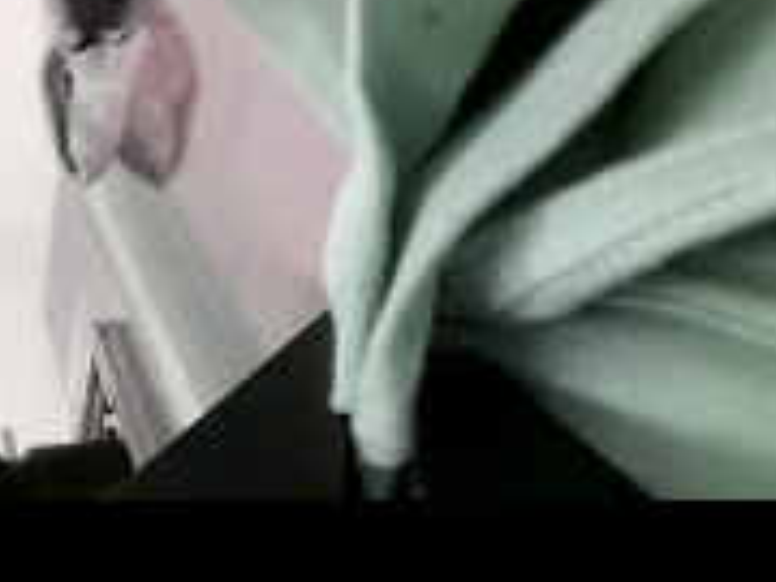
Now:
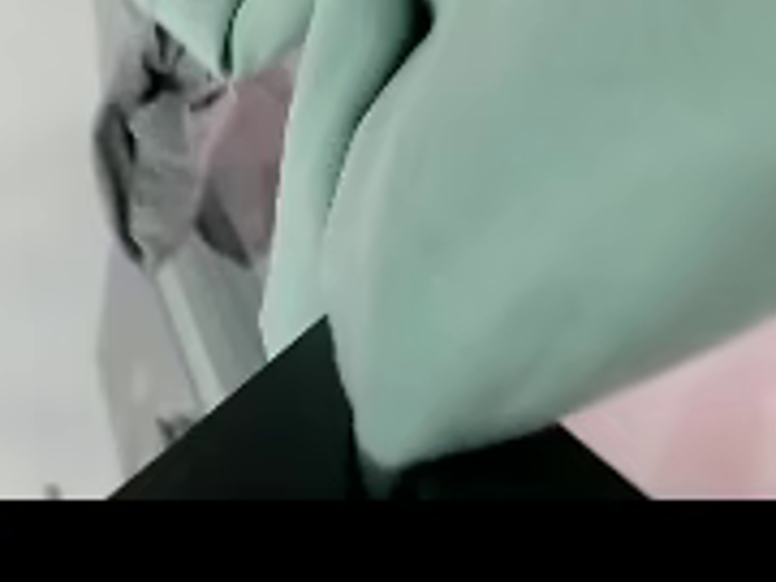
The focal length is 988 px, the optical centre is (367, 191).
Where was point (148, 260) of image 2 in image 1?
[83, 175]
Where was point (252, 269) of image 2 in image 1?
[164, 188]
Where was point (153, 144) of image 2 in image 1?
[84, 79]
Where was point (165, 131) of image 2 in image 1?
[93, 68]
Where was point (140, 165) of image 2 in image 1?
[75, 98]
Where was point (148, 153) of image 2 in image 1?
[82, 86]
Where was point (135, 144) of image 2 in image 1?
[74, 84]
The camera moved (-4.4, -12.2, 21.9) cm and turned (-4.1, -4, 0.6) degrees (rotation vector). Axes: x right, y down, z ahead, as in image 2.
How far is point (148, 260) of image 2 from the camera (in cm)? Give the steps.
In image 1: (83, 175)
Lens distortion: small
With the camera's turn undone = (83, 175) rotated by (4.1, 4, -0.6) degrees = (155, 108)
Shift in y = 108 - 260 = -152 px
Pixels from centre = 108 - 191 = -83 px
Depth = (focal length × move down - pixels from centre × move ahead) / shift = (988 × (-12.2) - (-83) × 21.9) / (-152) = (-12053.6 - (-1817.7)) / (-152) = -10235.9 / (-152) = 67.3 cm
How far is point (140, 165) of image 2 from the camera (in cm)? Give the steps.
In image 1: (75, 98)
Lens distortion: small
With the camera's turn undone = (75, 98) rotated by (4.1, 4, -0.6) degrees = (145, 31)
Shift in y = 31 - 165 = -134 px
Pixels from centre = 31 - 191 = -160 px
Depth = (focal length × move down - pixels from centre × move ahead) / shift = (988 × (-12.2) - (-160) × 21.9) / (-134) = (-12053.6 - (-3504)) / (-134) = -8549.6 / (-134) = 63.8 cm
